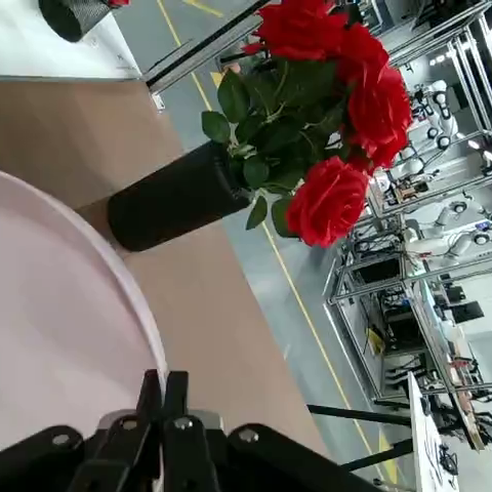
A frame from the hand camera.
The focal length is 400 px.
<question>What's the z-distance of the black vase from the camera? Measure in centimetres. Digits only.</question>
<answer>50</answer>
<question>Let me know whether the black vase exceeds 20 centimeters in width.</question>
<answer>No.</answer>
